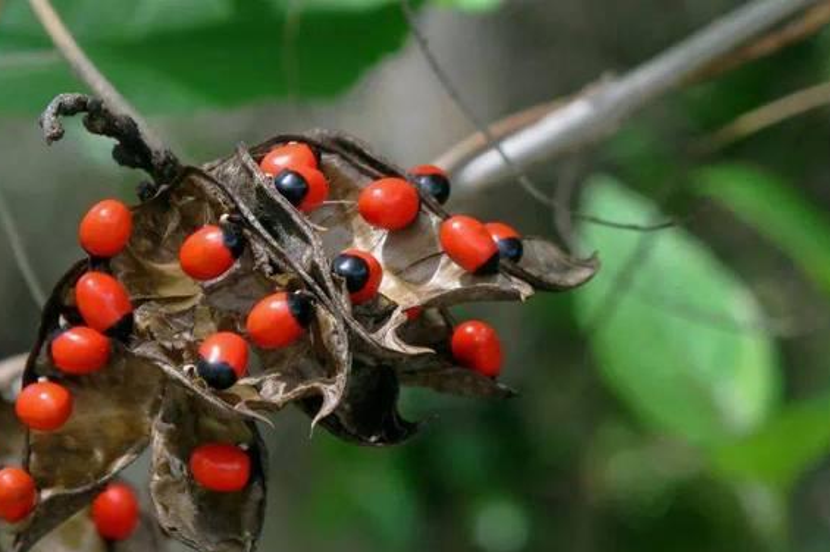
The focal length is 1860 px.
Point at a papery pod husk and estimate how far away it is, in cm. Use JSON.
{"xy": [412, 245], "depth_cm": 18.4}
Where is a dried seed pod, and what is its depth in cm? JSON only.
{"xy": [199, 504], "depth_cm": 17.4}
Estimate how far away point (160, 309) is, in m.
0.18
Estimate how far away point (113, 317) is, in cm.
17.3
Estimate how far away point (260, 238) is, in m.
0.17
